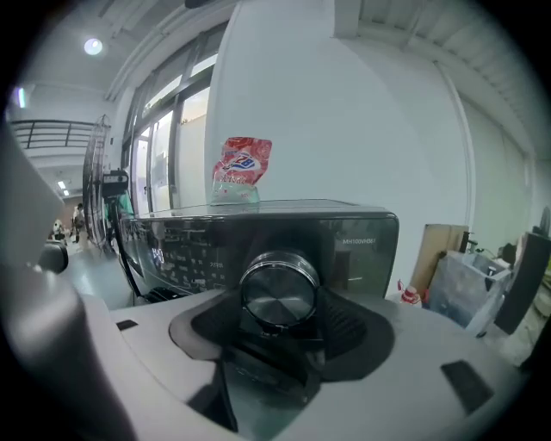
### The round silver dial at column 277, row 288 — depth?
0.09 metres.

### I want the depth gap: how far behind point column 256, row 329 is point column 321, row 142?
0.65 metres.

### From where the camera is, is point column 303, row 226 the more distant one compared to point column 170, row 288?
No.

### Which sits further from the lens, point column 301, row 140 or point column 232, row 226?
Point column 301, row 140.

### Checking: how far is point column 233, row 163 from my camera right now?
0.43 metres.

